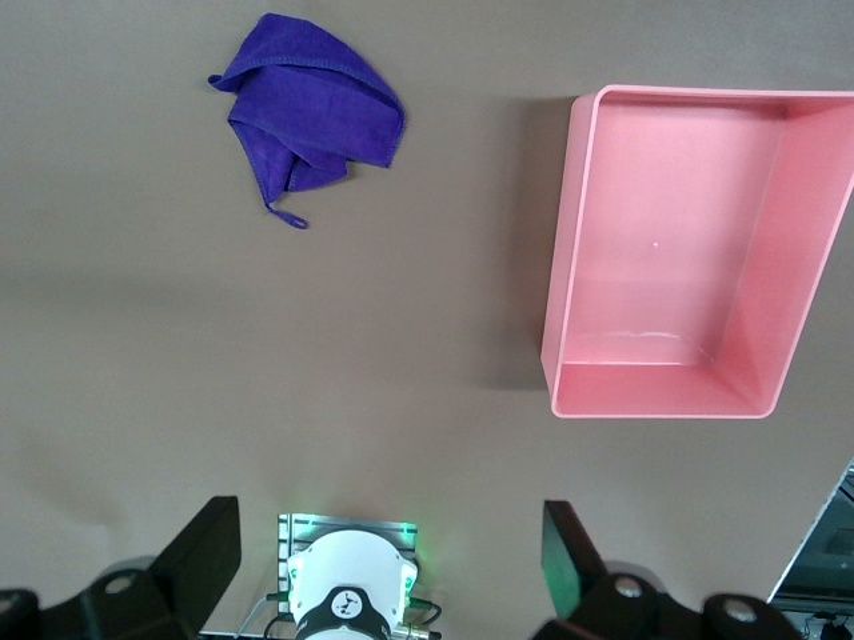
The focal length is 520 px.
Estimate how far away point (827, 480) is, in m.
0.725
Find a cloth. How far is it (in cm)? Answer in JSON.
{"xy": [312, 110], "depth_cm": 47.7}
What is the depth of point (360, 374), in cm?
63.5
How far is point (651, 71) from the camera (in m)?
0.503
